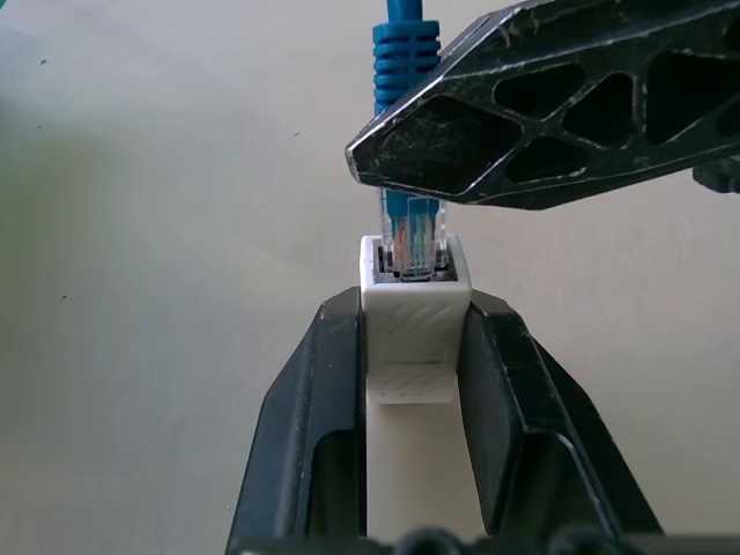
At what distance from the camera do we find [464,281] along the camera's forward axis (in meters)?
0.082

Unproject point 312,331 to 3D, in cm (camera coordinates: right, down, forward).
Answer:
(-1.0, 0.9, 8.1)

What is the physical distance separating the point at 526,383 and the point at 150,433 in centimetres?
8.4

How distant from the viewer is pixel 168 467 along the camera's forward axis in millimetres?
98

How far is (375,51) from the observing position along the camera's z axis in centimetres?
7.3

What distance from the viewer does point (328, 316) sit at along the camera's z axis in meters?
0.084

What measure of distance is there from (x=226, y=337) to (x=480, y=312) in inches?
2.67

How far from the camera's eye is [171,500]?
3.71 inches

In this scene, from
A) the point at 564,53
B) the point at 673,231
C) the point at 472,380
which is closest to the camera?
the point at 564,53

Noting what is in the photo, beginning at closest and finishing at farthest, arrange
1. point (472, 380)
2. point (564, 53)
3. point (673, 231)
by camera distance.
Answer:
point (564, 53)
point (472, 380)
point (673, 231)

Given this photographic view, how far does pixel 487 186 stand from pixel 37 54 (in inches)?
8.95

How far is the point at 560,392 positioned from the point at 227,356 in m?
0.080

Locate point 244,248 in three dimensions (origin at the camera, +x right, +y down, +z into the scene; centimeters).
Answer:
(-3.7, -0.9, 13.6)

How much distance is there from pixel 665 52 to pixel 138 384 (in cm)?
12.0

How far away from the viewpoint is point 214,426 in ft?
0.340

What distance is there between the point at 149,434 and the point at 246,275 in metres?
0.048

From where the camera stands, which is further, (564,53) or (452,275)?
(452,275)

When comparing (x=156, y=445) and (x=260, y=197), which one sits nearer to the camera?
(x=156, y=445)

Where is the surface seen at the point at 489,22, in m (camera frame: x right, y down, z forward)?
(0.017, -0.035, 0.062)

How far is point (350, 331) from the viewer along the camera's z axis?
79mm

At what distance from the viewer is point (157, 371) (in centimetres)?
11.1

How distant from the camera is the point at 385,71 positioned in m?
0.072
